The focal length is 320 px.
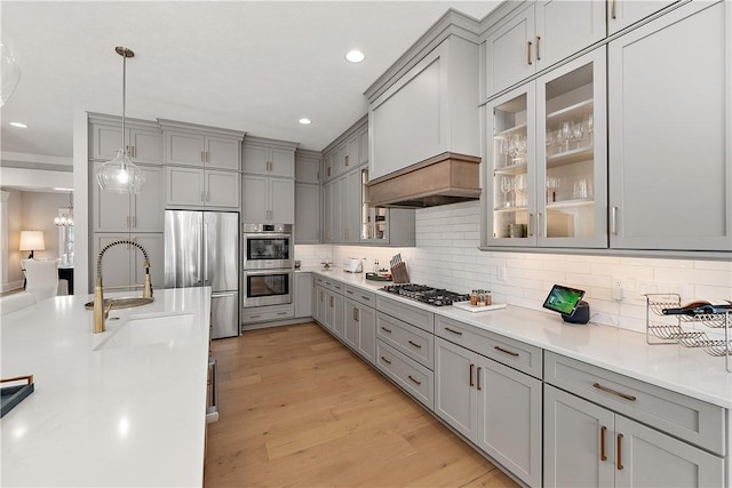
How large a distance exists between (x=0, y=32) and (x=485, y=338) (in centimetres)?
252

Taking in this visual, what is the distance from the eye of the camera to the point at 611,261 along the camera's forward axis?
6.31 ft

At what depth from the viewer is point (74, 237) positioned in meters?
3.89

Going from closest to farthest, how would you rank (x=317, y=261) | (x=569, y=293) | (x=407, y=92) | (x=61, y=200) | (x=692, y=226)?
(x=692, y=226) < (x=569, y=293) < (x=407, y=92) < (x=317, y=261) < (x=61, y=200)

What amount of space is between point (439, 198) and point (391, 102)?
1016 millimetres

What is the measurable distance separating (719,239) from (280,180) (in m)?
4.80

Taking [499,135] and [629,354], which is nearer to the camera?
[629,354]

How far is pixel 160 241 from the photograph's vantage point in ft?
14.3

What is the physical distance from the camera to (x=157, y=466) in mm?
715

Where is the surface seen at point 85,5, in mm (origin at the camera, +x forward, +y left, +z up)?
(2152, 1870, 1592)

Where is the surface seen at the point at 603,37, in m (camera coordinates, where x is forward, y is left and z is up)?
(1.64, -1.21, 1.05)

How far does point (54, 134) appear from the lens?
466cm

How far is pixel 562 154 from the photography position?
1.87 metres

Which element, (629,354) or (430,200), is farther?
(430,200)

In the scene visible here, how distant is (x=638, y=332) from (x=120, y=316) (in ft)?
10.3

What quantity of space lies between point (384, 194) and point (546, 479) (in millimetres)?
2267

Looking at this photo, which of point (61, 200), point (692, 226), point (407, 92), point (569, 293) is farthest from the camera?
point (61, 200)

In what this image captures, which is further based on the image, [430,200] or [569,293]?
[430,200]

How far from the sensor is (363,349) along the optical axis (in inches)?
141

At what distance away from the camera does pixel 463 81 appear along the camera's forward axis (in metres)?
2.35

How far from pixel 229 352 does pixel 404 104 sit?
347 centimetres

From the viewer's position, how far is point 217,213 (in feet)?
14.7

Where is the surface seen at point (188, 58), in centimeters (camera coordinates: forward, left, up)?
(274, 151, 157)
